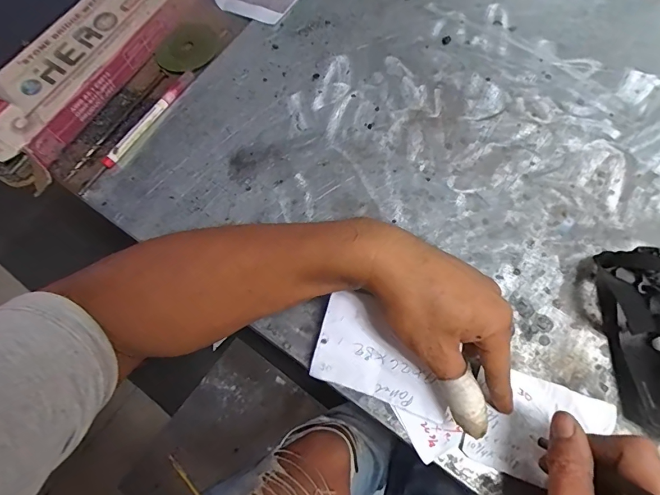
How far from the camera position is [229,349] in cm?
102.5

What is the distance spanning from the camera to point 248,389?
99.5cm

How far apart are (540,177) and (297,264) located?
10.12 inches

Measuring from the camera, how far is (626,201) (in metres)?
0.359

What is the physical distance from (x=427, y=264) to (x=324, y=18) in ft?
1.182

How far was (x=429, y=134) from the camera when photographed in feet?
1.305

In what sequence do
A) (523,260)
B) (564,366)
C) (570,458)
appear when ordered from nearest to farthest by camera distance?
(570,458) → (564,366) → (523,260)

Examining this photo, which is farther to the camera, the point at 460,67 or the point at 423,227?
the point at 460,67

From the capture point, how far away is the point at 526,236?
13.93 inches

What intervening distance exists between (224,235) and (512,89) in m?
0.329

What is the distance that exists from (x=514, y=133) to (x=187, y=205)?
0.333m

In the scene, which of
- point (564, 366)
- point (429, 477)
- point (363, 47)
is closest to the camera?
point (564, 366)

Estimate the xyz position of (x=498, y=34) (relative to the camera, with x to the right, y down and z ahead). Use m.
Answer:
(0.184, -0.233, 0.437)

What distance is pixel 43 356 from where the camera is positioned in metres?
0.255

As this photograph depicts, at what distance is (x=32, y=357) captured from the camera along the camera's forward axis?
25.1 cm

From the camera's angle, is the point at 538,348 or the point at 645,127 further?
the point at 645,127

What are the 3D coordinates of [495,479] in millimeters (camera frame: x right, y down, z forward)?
(121, 170, 292)

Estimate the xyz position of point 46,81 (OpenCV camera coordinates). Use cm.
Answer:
(-31.0, -18.1, 43.6)

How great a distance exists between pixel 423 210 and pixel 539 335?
14.4 cm

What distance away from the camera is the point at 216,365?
1012 millimetres

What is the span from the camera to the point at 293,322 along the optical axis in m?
0.346

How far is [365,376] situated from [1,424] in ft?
0.750

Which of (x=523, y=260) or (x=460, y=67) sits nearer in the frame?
(x=523, y=260)
